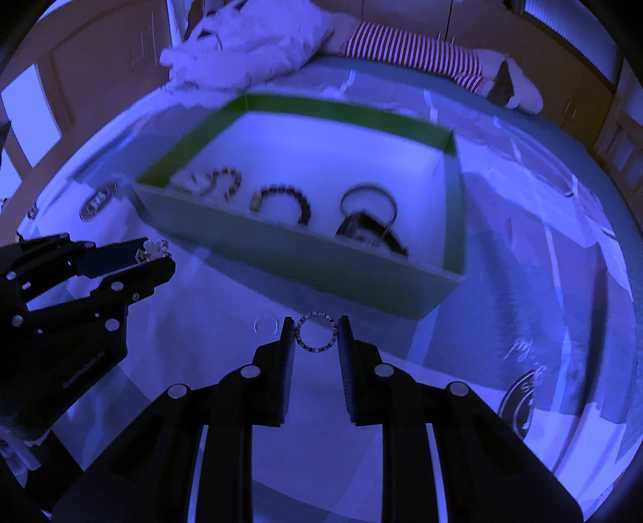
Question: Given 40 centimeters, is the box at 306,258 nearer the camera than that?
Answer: Yes

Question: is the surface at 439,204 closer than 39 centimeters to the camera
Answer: Yes

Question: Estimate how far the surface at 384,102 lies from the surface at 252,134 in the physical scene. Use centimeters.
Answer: Approximately 27.3 centimeters

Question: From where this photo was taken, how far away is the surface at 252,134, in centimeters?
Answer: Approximately 31.8 centimeters

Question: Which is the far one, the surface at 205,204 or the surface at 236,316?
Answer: The surface at 236,316

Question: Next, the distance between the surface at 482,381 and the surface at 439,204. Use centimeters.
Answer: Approximately 16.9 centimeters

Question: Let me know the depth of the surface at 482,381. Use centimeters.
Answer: Approximately 15.3 centimeters

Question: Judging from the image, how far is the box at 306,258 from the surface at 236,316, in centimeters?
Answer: Approximately 7.7 centimeters

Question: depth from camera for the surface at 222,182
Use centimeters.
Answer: Approximately 26.6 centimeters

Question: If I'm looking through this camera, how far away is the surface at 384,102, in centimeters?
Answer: Approximately 40.1 centimeters

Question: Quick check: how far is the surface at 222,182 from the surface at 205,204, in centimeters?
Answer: Approximately 13.0 centimeters

